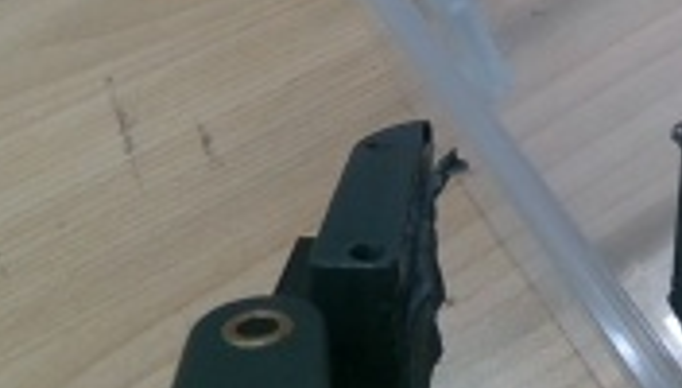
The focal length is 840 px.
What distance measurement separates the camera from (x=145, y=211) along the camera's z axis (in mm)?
238

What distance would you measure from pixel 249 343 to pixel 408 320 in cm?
1.7

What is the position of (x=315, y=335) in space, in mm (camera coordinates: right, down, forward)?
(-2, 12, 73)

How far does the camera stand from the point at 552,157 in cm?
20.9

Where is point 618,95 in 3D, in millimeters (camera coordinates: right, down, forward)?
(72, -26, 211)

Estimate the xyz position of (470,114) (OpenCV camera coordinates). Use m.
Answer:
(0.034, -0.021, 0.215)

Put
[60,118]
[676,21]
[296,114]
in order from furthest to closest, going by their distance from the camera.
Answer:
[60,118] > [296,114] > [676,21]

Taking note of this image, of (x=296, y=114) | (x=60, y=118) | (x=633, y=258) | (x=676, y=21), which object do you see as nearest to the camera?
(x=633, y=258)

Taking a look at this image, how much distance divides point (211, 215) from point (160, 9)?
7.6 centimetres

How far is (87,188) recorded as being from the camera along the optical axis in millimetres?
248

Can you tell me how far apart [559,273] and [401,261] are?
126 millimetres

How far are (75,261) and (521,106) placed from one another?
0.412ft

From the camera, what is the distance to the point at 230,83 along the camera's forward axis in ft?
0.816

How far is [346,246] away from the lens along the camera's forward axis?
8.1 cm

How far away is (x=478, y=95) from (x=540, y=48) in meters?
0.023

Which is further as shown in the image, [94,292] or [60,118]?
[60,118]

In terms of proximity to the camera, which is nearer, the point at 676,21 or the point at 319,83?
the point at 676,21

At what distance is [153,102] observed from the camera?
25.4cm

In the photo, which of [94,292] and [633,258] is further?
[94,292]

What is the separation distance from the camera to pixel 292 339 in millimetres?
73

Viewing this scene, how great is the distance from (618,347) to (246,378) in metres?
0.137

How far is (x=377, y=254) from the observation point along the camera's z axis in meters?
0.080

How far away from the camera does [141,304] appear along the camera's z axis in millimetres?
226
